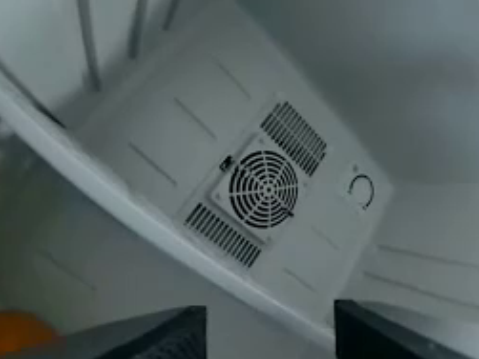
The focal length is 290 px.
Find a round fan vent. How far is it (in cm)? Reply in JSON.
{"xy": [262, 191], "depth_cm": 28.6}
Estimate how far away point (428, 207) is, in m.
0.331
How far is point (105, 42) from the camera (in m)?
0.147
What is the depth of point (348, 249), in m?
0.352
